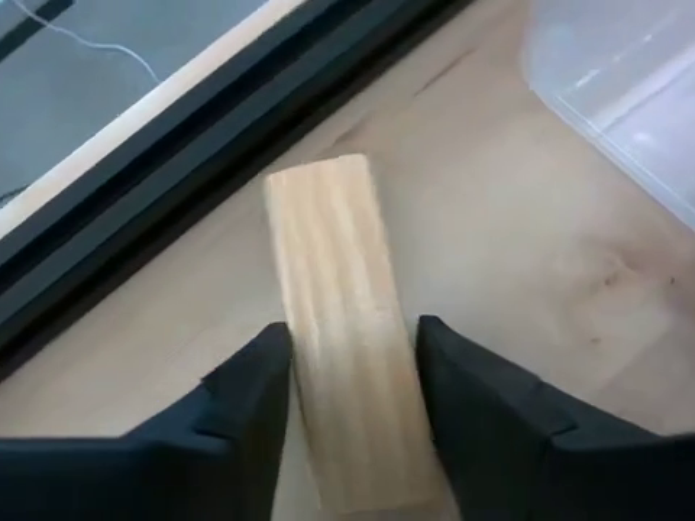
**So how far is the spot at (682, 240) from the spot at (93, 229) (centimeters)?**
13.3

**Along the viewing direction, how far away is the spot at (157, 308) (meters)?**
0.111

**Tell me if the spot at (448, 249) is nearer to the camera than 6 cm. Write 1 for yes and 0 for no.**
0

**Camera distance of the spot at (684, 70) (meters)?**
0.114

